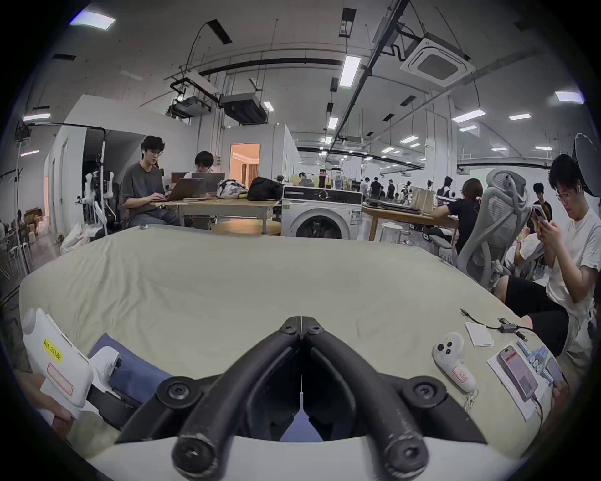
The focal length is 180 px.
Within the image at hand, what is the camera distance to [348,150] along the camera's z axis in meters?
7.429

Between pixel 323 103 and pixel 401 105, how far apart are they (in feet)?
11.125

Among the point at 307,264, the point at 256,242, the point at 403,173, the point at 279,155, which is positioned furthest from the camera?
the point at 403,173

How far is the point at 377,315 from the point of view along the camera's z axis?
14.40 inches

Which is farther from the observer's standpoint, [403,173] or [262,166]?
[403,173]

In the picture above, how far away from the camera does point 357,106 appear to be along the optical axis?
6080 mm

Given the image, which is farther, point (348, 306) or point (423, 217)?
point (423, 217)

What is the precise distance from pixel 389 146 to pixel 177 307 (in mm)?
9067

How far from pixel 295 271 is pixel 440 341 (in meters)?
0.450

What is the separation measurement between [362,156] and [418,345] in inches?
326.72

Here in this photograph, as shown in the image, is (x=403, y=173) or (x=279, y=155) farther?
(x=403, y=173)

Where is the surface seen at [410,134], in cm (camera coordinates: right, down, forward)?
(458.4, -439.7, 560.7)

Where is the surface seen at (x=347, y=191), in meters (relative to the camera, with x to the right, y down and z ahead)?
(0.341, -0.352, 1.220)

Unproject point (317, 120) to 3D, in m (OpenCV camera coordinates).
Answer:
(0.774, -5.341, 6.705)

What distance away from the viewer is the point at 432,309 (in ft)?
1.208

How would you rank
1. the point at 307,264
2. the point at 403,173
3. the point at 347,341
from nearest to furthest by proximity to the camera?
the point at 347,341, the point at 307,264, the point at 403,173

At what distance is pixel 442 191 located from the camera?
299.9 centimetres

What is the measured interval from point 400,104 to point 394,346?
8731 mm

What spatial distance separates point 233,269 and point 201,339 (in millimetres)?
299

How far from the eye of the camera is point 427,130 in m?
4.513

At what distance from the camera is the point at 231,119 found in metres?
5.326

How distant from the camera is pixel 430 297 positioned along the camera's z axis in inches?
16.77

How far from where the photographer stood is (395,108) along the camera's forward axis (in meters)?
5.663
